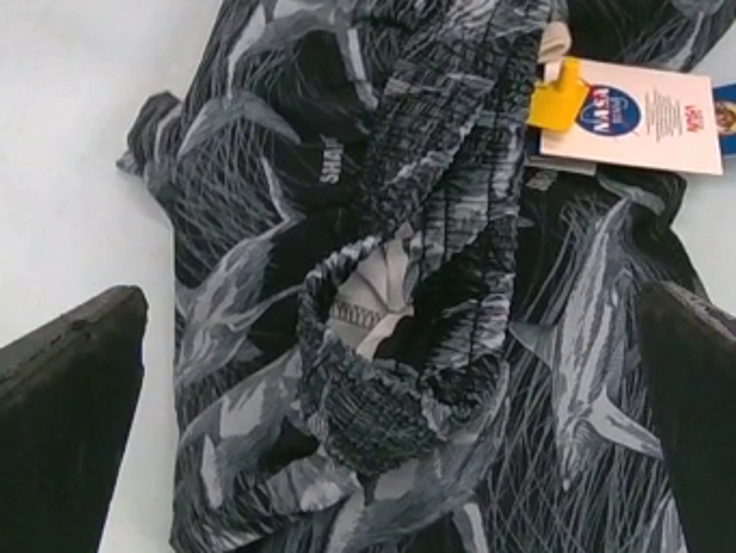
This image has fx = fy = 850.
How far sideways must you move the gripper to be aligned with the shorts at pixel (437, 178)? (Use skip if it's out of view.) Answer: 16 millimeters to the right.
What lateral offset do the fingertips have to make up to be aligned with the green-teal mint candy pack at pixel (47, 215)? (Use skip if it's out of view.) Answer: skip
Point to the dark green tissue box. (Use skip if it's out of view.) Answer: skip
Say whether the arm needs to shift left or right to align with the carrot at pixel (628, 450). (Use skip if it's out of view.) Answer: skip
